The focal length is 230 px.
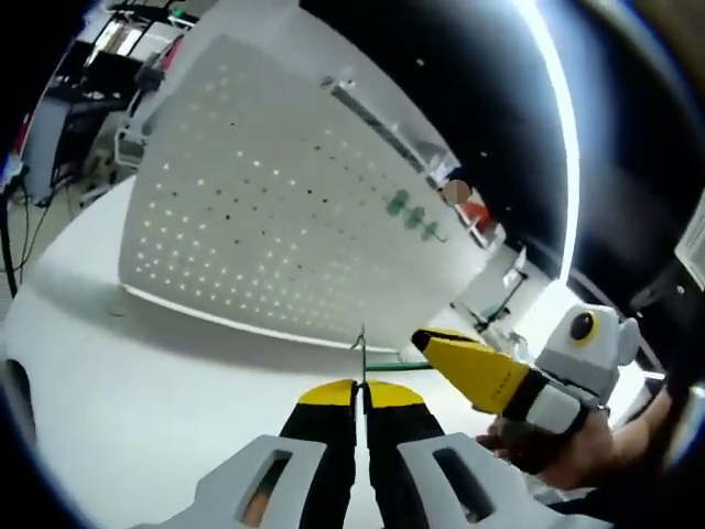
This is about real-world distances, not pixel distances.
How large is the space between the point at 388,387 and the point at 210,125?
0.939 ft

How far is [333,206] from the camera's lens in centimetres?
31.1

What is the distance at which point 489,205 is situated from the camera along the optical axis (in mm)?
3989

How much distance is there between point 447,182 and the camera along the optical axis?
298.6 cm

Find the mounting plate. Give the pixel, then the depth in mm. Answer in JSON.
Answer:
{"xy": [266, 211], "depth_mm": 274}

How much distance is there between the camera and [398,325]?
564 millimetres

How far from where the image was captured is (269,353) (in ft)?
1.191

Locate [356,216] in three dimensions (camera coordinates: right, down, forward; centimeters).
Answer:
(0.0, -7.7, 33.5)

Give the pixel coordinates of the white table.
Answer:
[133,398]

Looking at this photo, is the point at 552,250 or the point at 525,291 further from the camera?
the point at 525,291

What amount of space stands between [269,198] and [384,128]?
2495mm

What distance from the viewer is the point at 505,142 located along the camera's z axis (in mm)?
2212

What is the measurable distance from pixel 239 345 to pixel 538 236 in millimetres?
4849

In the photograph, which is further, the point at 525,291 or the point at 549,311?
the point at 525,291

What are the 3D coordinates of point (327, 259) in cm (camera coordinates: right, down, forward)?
(-4.4, -1.6, 35.9)

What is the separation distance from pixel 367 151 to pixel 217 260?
0.250 m

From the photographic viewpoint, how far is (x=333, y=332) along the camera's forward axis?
1.547 feet

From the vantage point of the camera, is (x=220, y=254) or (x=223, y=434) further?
(x=220, y=254)

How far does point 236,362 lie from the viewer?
30.1cm

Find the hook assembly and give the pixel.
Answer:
[364,354]
